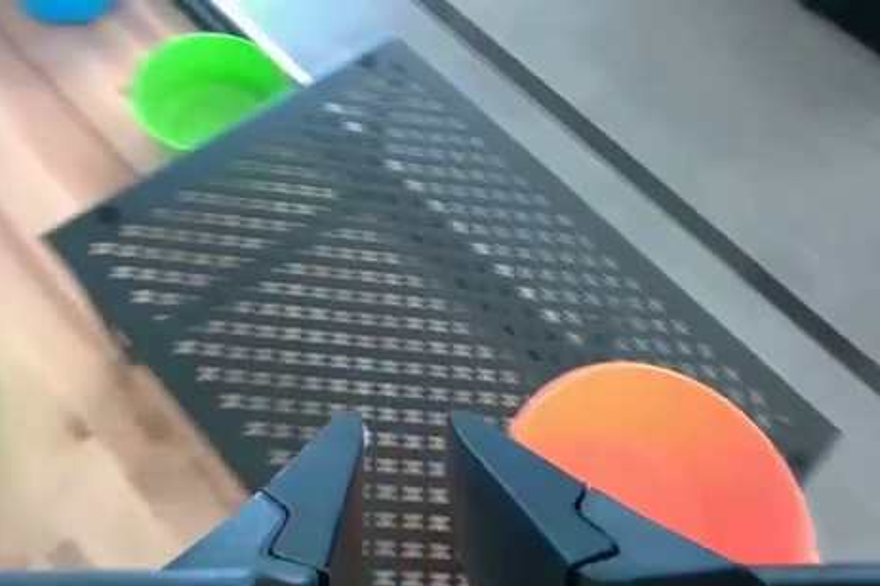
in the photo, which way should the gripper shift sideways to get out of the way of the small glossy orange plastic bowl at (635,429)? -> Left.
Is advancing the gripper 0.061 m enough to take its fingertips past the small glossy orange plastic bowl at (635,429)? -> No.
